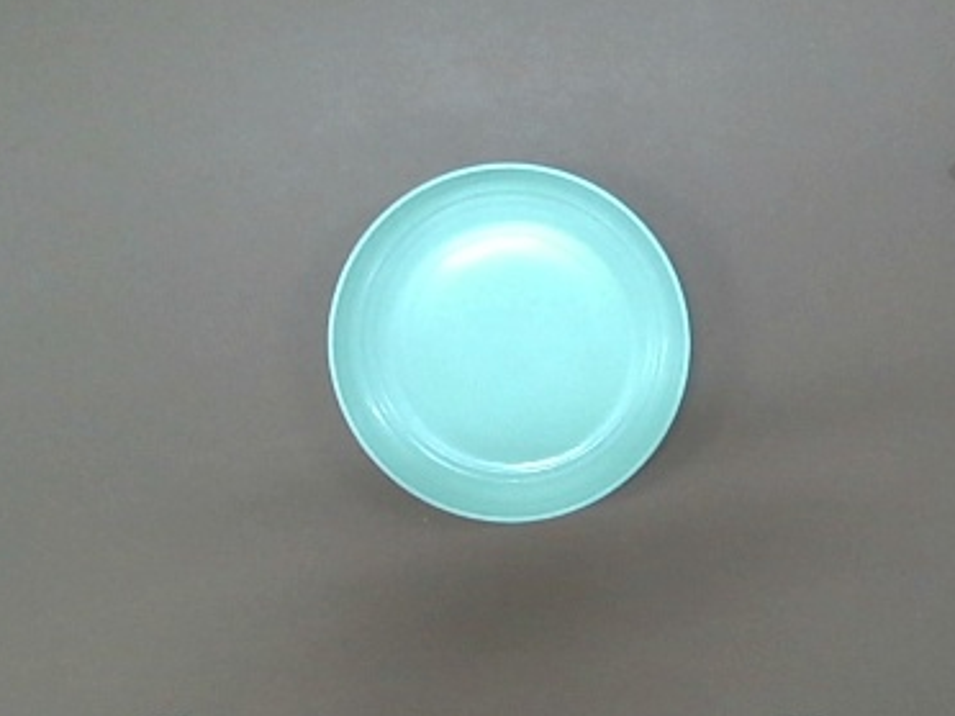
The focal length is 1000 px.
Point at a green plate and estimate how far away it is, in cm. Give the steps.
Location: (507, 327)
Opposite edges: (329, 343), (689, 343)
Apparent span = 689 - 329 = 360 px
Real span ~ 19.6 cm
Distance from the camera = focal length * real span / apparent span = 1000 * 19.6 / 360 = 54.4 cm
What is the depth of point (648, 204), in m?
0.558
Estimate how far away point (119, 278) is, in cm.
56.1
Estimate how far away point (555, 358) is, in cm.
56.0
